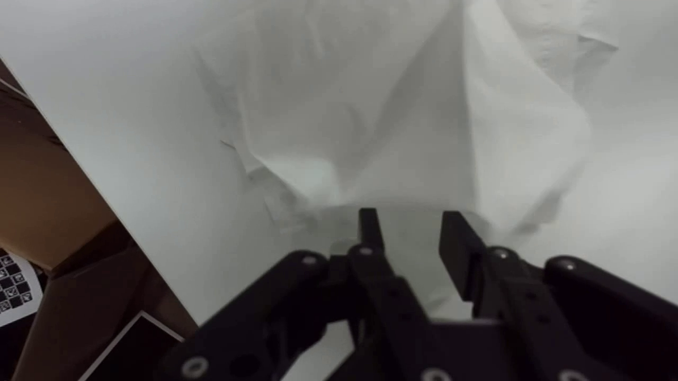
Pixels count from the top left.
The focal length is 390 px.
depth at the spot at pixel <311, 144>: 28.9 cm.
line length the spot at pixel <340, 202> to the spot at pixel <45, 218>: 65.5 cm.
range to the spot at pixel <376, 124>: 27.9 cm.
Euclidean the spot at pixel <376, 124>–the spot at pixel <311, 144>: 5.0 cm.
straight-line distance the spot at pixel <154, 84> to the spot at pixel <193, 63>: 3.4 cm.
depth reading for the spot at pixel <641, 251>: 30.4 cm.
